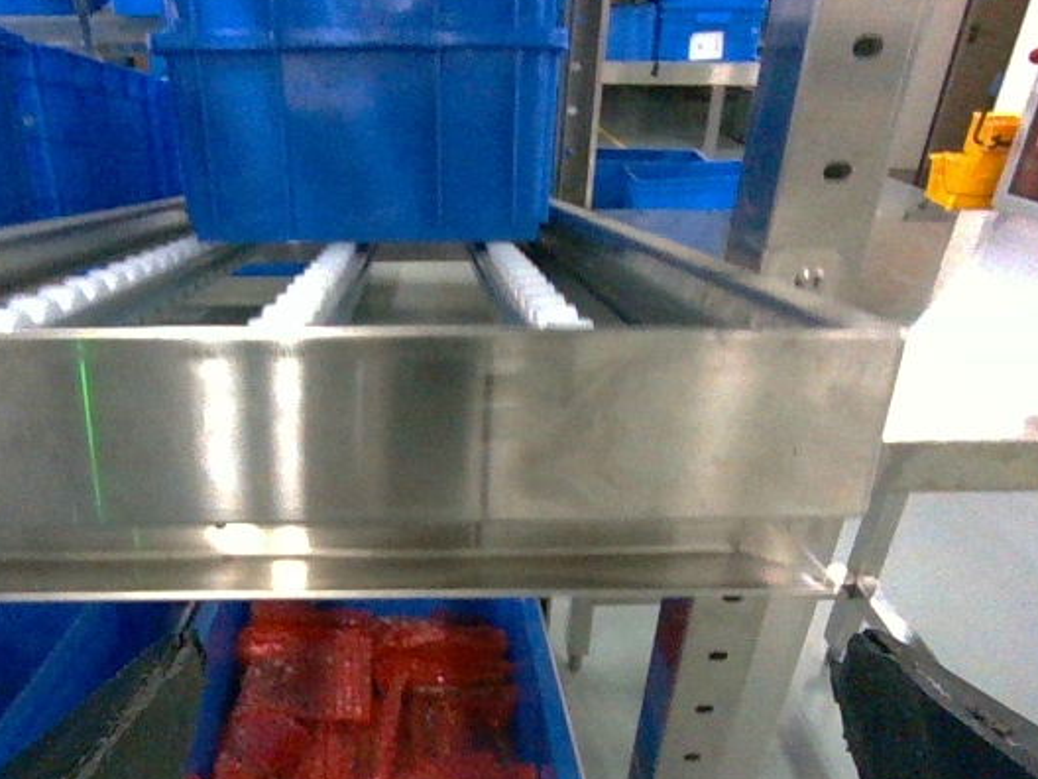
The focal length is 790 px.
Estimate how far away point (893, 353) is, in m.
0.253
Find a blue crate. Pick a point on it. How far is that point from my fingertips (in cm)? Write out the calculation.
Where the fingertips would meet: at (514, 654), depth ~ 10.1 cm
Blue crate: at (348, 113), depth ~ 66.7 cm
Ahead = object depth - fingertip depth = 66.7 - 10.1 = 56.6 cm
Right of the fingertips ~ -9.0 cm
Down from the fingertips ~ -33.0 cm
Straight-line distance = sqrt(ahead**2 + right**2 + down**2) = sqrt(56.6**2 + (-9.0)**2 + (-33.0)**2) = 66.1 cm
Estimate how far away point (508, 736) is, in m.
0.818
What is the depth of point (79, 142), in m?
0.767
